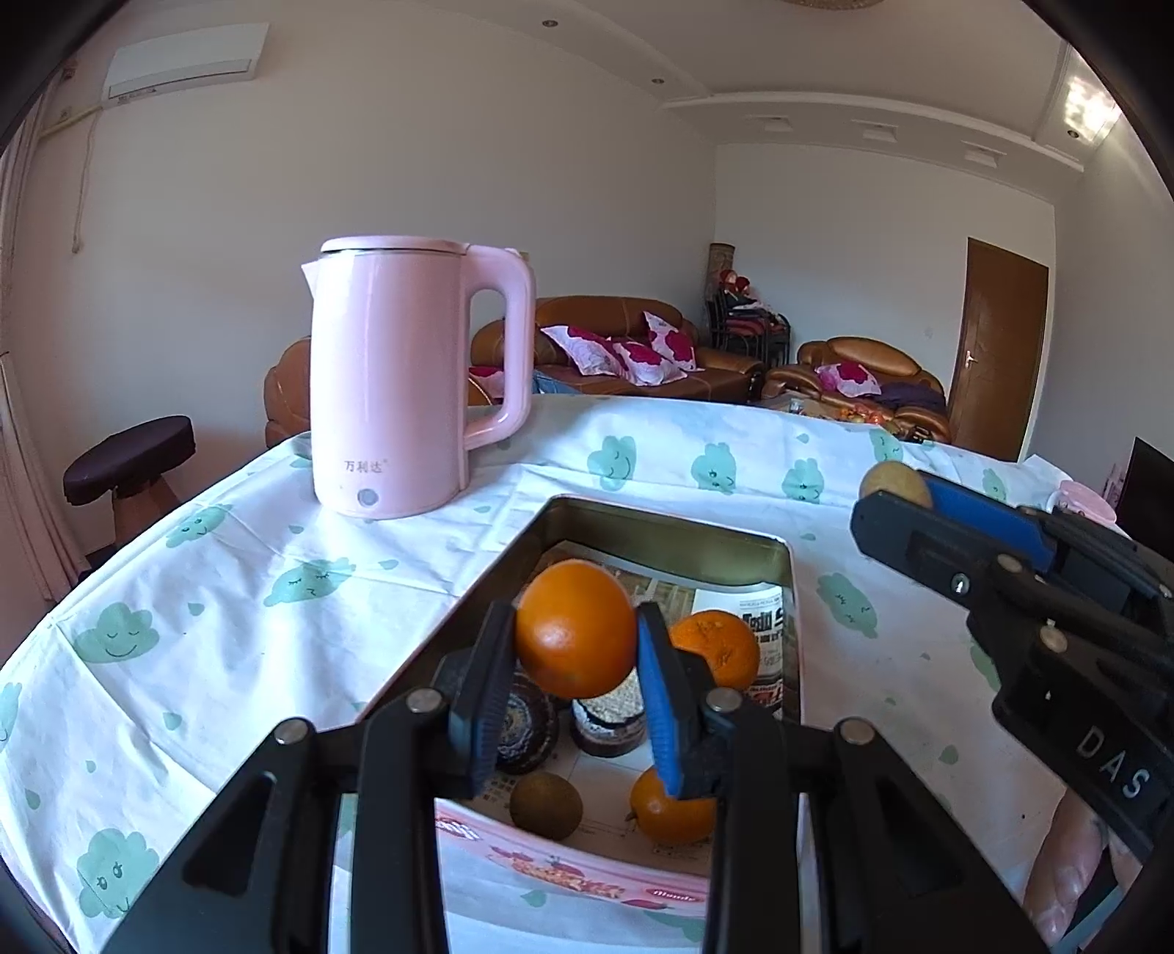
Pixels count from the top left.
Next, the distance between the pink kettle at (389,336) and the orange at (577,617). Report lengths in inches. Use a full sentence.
A straight line from the pink kettle at (389,336) to the orange at (577,617) would be 10.6 inches long.
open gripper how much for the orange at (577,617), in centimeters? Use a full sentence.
To fit around the orange at (577,617), the fingers should spread 3.0 centimeters.
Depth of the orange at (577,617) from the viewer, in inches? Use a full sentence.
Looking through the camera, the orange at (577,617) is about 4.2 inches away.
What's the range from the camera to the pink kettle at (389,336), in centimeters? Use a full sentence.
In camera coordinates, the pink kettle at (389,336) has a depth of 28.8 centimeters.
